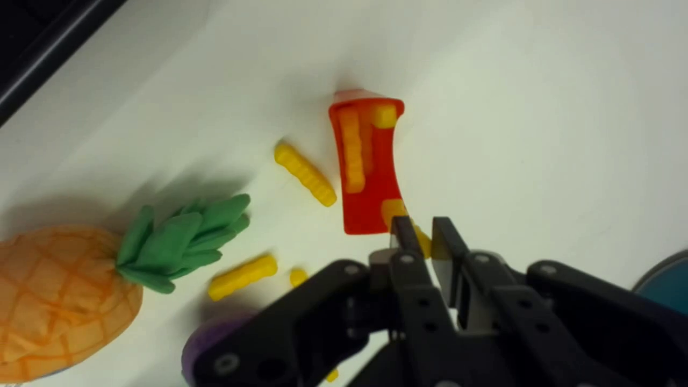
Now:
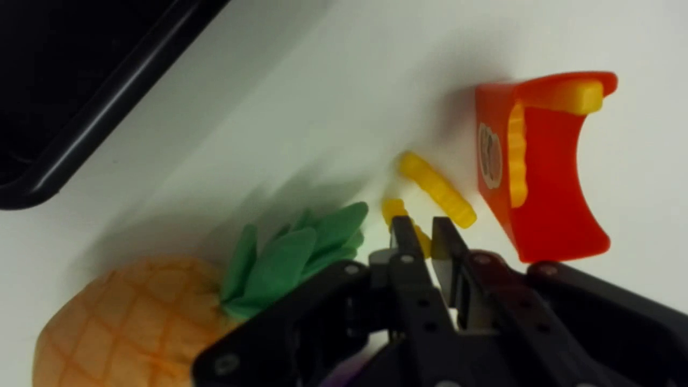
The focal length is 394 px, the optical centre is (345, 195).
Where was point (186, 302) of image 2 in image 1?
[83, 263]
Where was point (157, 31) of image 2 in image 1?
[51, 39]
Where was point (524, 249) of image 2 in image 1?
[348, 223]
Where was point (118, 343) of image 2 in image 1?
[23, 295]
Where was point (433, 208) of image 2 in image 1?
[303, 190]
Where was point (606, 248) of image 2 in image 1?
hidden
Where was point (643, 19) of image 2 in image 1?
[459, 50]
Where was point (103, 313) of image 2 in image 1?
[9, 272]
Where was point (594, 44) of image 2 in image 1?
[424, 67]
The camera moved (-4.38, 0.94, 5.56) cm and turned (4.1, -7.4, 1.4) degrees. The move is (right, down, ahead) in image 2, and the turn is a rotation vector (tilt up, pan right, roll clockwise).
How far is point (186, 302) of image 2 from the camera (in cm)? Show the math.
Same point in image 1: (83, 263)
Lens distortion: small
Without the rotation = (83, 263) rotated by (-4.1, 7.4, -1.4) degrees = (150, 292)
Shift in x = 150 - 186 = -36 px
Pixels from centre = 150 - 345 = -195 px
Depth = (focal length * move right - pixels from centre * move ahead) / shift = (394 * (-4.38) - (-195) * 5.56) / (-36) = (-1725.72 - (-1084.2)) / (-36) = -641.52 / (-36) = 17.8 cm
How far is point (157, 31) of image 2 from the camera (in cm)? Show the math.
Same point in image 1: (51, 39)
Lens distortion: small
Without the rotation = (51, 39) rotated by (-4.1, 7.4, -1.4) degrees = (126, 88)
Shift in y = 88 - 31 = 57 px
Pixels from centre = 88 - 195 = -107 px
Depth = (focal length * move down - pixels from centre * move ahead) / shift = (394 * 0.94 - (-107) * 5.56) / 57 = (370.36 - (-594.92)) / 57 = 965.28 / 57 = 16.9 cm
